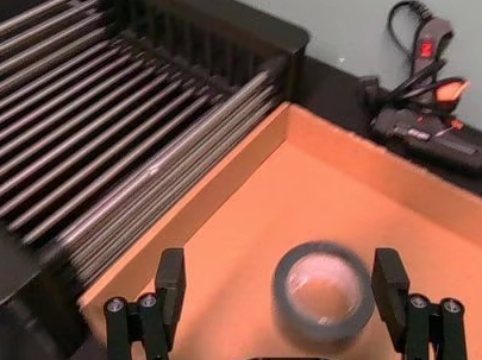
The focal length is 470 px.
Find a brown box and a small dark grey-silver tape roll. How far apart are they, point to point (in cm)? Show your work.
Brown box: at (301, 181), depth ≈ 35.9 cm
Small dark grey-silver tape roll: at (344, 329), depth ≈ 25.3 cm
Offset in the image plane ≈ 6.9 cm
Depth offset = 35.9 − 25.3 = 10.6 cm
Straight-line distance = √(offset in the image plane² + depth offset²) = √(6.9² + 10.6²) = 12.6 cm
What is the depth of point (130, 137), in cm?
37.0
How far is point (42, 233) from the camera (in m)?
0.310
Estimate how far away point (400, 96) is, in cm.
36.7
